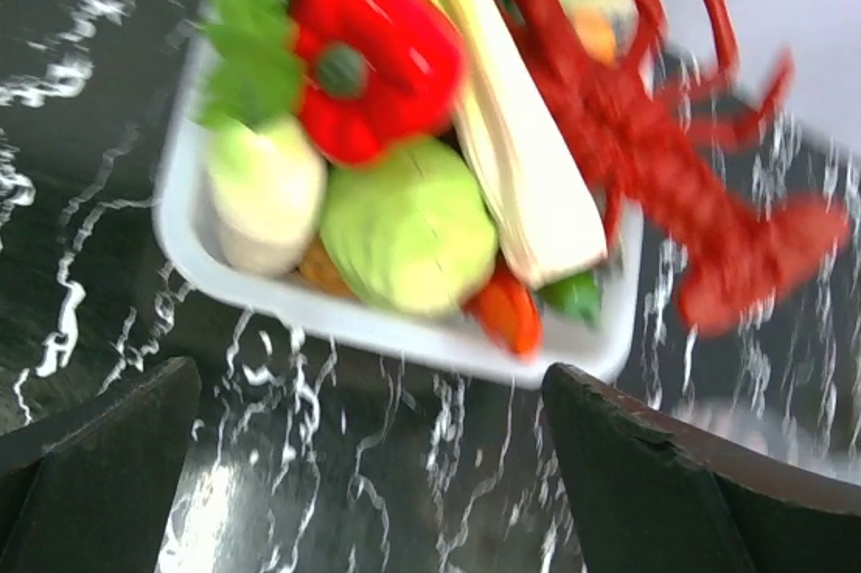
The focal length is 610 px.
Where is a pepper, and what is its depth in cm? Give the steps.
Position in the image: (384, 56)
Endpoints: (308, 76), (444, 16)
Apparent size = √((444 − 308)² + (76 − 16)²) = 149 px
Actual size ≈ 5.7 cm
Distance from the camera = focal length × actual size ÷ apparent size = 610 × 5.7 ÷ 149 = 23.3 cm
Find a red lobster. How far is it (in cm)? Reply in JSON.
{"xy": [633, 151], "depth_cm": 31.2}
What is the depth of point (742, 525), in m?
0.071
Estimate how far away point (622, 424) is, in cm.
10.6
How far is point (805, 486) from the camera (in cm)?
7.8
